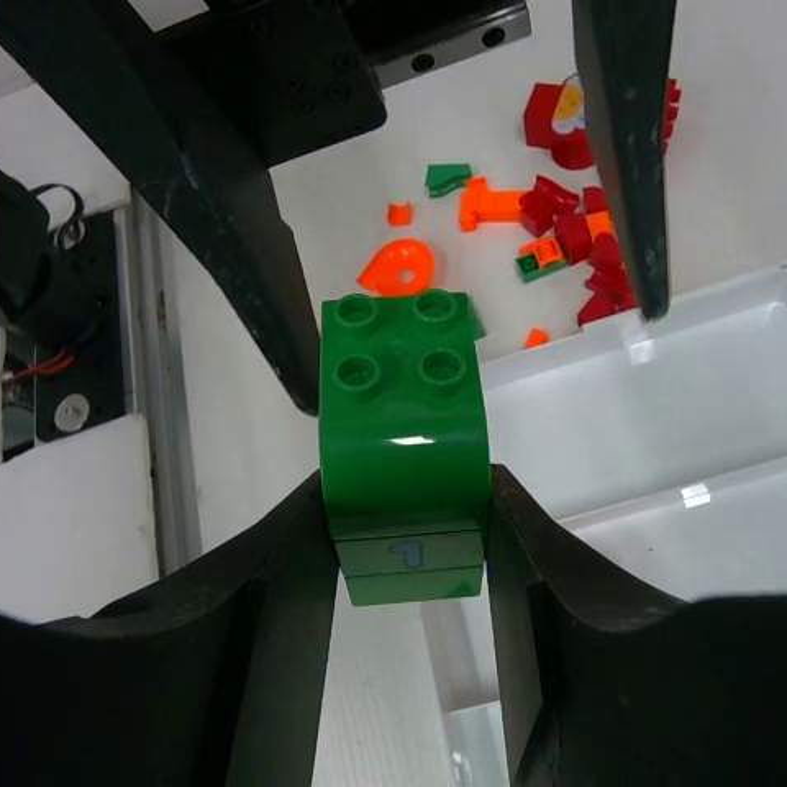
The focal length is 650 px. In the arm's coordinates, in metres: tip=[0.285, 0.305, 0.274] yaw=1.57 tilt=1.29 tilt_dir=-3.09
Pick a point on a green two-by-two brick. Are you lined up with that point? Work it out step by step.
Green two-by-two brick: at (407, 482)
Going straight down, the gripper lands at: (415, 481)
Offset right in the image ≈ 0.004 m
Offset up in the image ≈ -0.007 m
Image right, in the arm's axes = (cos(yaw), sin(yaw)) = (cos(1.57), sin(1.57)) = (0.001, 1.000)
Image up, in the arm's axes = (-sin(yaw), cos(yaw)) = (-1.000, 0.001)
Move = offset right × image right + offset up × image up = 0.004 × (0.001, 1.000) + (-0.007) × (-1.000, 0.001) = (0.007, 0.004) m
New position = tip + move = (0.285, 0.305) + (0.007, 0.004) = (0.292, 0.309) m
Length of the move = √(0.007² + 0.004²) = 0.008 m
Lined up (within 0.02 m)? 0.008 < 0.02, so yes
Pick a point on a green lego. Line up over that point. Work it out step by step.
Green lego: at (443, 179)
Going straight down, the gripper lands at: (415, 481)
Offset right in the image ≈ -0.032 m, after correcting for the viewing angle (in raw pixels, the point is right of the landing spot)
Offset up in the image ≈ 0.296 m
Image right, in the arm's axes = (cos(yaw), sin(yaw)) = (cos(1.57), sin(1.57)) = (0.001, 1.000)
Image up, in the arm's axes = (-sin(yaw), cos(yaw)) = (-1.000, 0.001)
Move = offset right × image right + offset up × image up = -0.032 × (0.001, 1.000) + 0.296 × (-1.000, 0.001) = (-0.296, -0.032) m
New position = tip + move = (0.285, 0.305) + (-0.296, -0.032) = (-0.011, 0.273) m
Length of the move = √((-0.296)² + (-0.032)²) = 0.298 m
Lined up before moving (within 0.02 m)? 0.298 ≥ 0.02, so no
